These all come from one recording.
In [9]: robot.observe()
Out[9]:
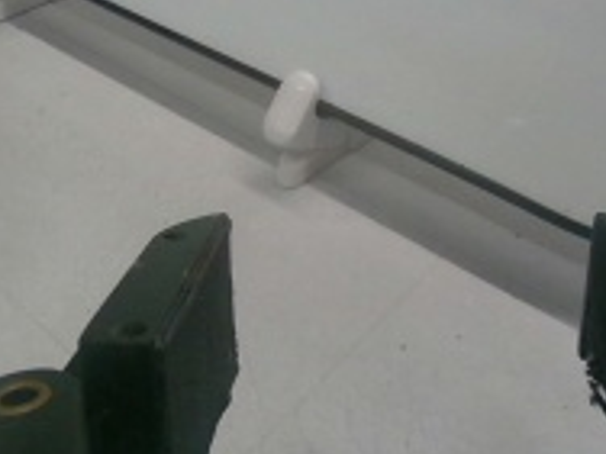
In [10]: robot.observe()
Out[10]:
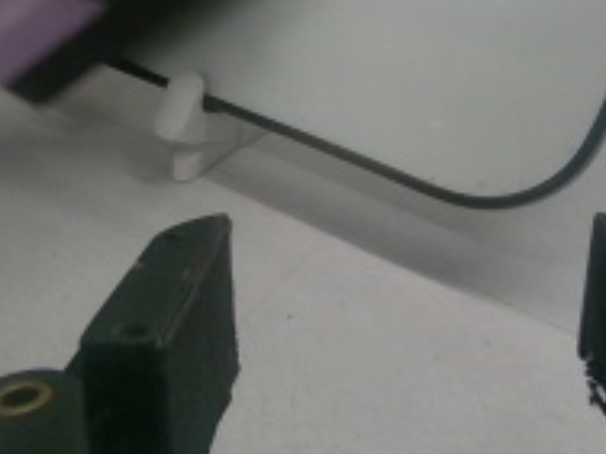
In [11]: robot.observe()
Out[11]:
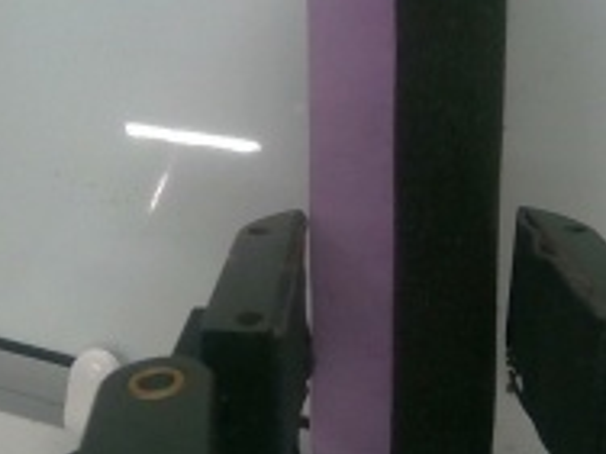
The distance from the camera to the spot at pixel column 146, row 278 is seventeen centimetres.
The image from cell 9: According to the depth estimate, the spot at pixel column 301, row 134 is twenty-one centimetres from the camera.
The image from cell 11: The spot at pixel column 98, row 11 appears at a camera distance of sixteen centimetres.
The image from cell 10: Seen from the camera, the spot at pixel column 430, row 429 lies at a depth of seventeen centimetres.
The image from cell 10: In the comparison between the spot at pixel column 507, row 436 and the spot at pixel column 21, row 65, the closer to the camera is the spot at pixel column 507, row 436.
